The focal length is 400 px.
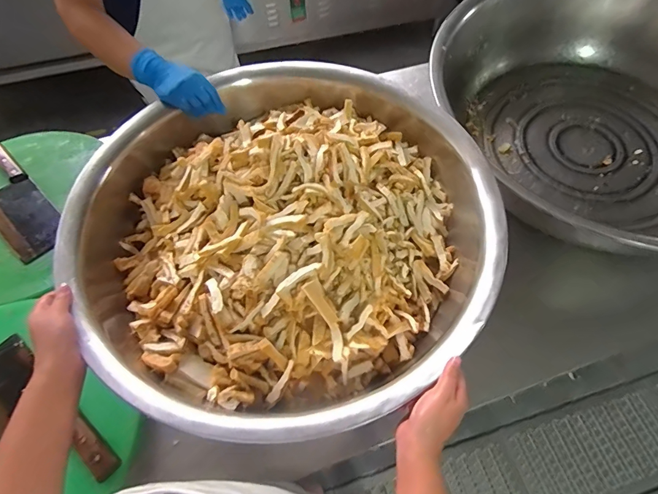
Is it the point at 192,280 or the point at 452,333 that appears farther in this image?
the point at 192,280

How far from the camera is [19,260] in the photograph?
750 mm

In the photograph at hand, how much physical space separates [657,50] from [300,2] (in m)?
1.772

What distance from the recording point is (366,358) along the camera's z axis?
59.8 cm

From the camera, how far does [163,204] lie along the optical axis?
0.719 meters

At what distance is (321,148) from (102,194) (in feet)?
1.324

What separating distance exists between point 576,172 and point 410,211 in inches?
18.50

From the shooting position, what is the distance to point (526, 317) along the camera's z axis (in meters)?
0.791

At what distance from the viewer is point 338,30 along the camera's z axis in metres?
2.364

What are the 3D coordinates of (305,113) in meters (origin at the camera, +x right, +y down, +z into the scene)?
(-0.040, -0.235, 0.709)

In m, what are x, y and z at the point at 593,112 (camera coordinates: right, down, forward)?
(0.668, -0.339, 0.999)

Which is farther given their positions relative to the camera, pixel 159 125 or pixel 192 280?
pixel 159 125

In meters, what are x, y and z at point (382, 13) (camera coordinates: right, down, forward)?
(0.311, -1.341, 2.310)

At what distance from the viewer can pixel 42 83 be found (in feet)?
6.723

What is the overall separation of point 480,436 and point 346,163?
1.241 metres

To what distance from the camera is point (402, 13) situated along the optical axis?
7.652ft

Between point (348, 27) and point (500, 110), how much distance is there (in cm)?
167.3

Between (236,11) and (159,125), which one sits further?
(236,11)

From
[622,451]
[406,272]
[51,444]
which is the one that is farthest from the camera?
[622,451]

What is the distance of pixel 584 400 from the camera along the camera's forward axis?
1459 mm

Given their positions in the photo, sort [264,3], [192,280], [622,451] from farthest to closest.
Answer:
1. [264,3]
2. [622,451]
3. [192,280]

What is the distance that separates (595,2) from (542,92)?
0.230 meters

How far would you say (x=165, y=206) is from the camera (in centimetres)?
71.7
